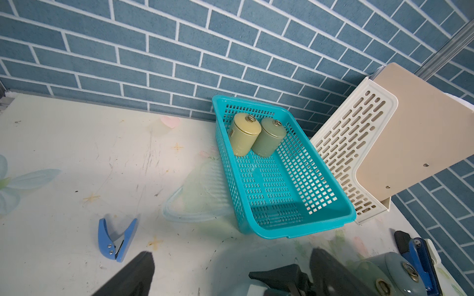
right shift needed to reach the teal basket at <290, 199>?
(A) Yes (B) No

(A)

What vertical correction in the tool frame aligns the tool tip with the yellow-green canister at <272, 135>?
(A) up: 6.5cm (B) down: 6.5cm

(B)

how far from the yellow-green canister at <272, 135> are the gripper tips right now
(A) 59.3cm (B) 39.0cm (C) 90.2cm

(B)

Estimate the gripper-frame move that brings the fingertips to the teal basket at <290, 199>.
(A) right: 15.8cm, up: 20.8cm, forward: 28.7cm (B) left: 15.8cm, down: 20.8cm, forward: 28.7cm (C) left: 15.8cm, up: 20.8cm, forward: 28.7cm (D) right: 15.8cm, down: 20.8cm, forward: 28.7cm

(D)

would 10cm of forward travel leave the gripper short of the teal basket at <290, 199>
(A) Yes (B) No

(A)

